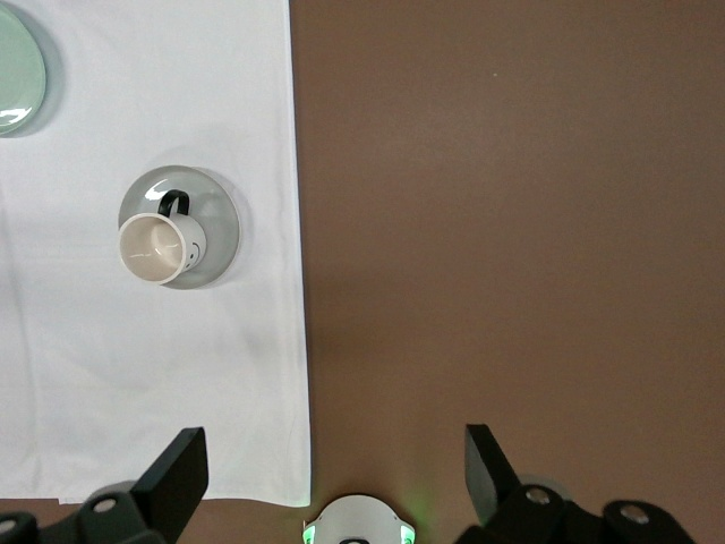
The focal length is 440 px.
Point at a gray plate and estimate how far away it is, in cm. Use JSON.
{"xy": [212, 209], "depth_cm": 65.0}
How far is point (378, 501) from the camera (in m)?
0.722
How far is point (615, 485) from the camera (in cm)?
70.2
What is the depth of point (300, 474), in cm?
71.9
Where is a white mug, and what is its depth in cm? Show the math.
Pixel: (162, 244)
Endpoints: (123, 263), (195, 220)
Size in pixels = √((195 - 123)² + (263 - 220)²) = 84 px
True size ≈ 11.3 cm
Distance from the camera = focal length × true size / size in pixels = 440 × 11.3 / 84 = 59.2 cm
